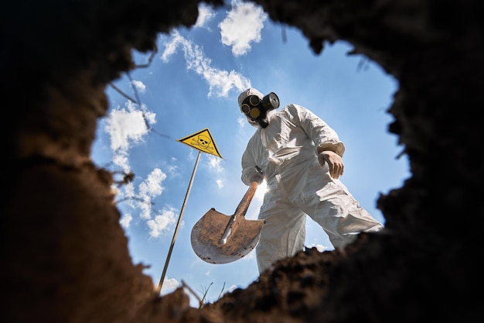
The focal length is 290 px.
Input: From where this photo was taken, how far away is the sign post? I need it in m.
Output: Somewhere near 2.31 metres.
